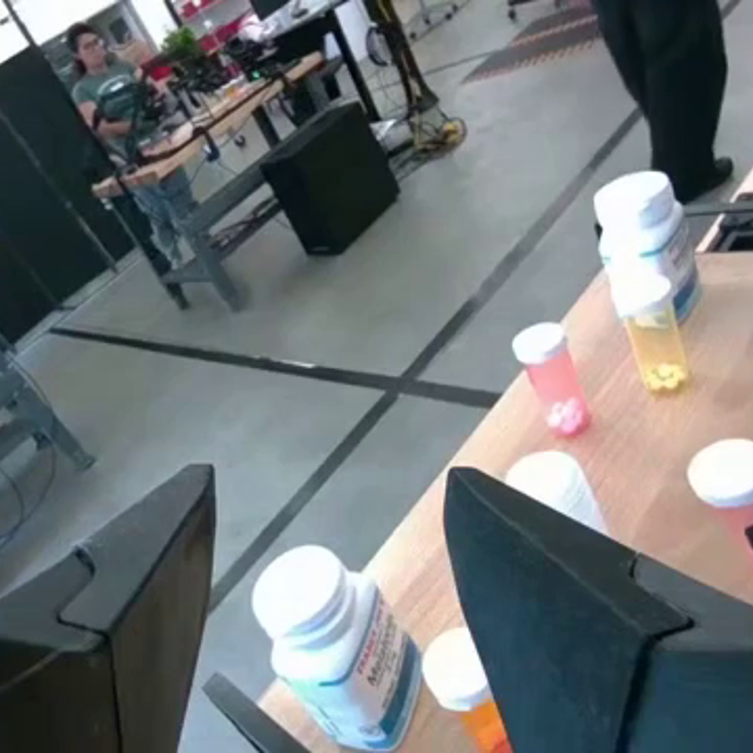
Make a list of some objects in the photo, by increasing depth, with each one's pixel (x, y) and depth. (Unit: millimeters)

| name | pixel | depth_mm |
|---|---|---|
| orange pill bottle | [452, 670] | 230 |
| white pill bottle | [337, 643] | 259 |
| yellow pill bottle | [643, 300] | 343 |
| pink pill bottle | [542, 348] | 353 |
| white pill bottle | [641, 218] | 378 |
| black computer tower | [331, 176] | 3592 |

